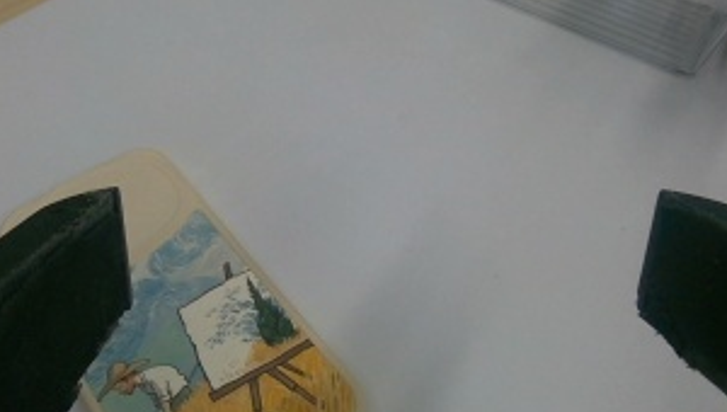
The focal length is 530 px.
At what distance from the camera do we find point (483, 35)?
0.35m

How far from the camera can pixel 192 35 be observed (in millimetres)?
326

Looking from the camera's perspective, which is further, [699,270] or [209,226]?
[209,226]

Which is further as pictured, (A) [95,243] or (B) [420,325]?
(B) [420,325]

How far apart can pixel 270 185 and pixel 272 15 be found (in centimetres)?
14.2

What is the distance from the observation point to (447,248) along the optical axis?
25.5cm

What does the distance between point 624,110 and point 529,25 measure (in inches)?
3.52

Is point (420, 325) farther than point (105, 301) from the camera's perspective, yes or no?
Yes

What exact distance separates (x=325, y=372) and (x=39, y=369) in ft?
0.51

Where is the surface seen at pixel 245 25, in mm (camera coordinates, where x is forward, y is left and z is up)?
(336, 78, 119)

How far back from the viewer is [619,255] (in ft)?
0.86

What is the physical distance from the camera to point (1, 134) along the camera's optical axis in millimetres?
268

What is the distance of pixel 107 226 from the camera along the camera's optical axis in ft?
0.26

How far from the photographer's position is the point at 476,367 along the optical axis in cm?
22.5

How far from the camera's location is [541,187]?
0.922 ft

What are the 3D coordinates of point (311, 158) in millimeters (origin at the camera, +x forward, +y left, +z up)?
(278, 28, 25)

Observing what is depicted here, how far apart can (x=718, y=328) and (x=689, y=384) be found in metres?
0.18

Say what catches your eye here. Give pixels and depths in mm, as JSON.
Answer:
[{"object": "case", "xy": [224, 355], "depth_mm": 209}]
